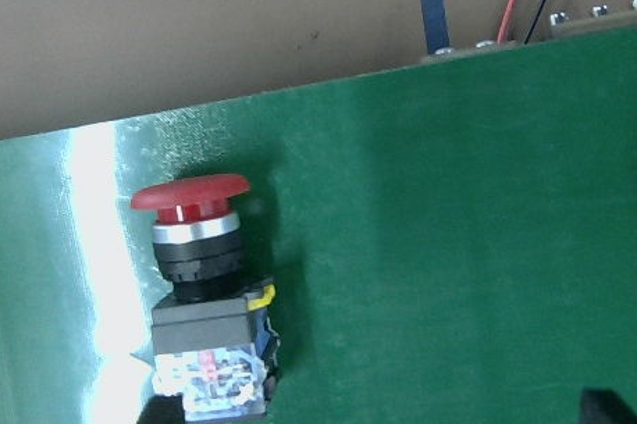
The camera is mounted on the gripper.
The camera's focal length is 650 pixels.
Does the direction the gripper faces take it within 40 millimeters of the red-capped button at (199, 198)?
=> No.
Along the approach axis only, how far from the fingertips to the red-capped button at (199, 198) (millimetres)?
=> 63 millimeters.
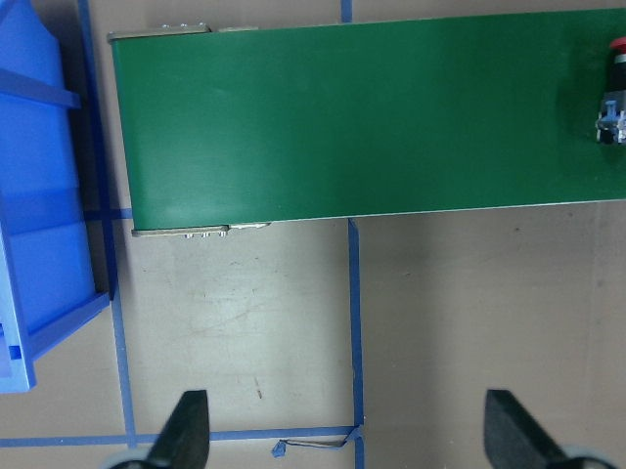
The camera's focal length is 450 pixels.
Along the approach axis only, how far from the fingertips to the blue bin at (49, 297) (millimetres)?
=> 206 millimeters.
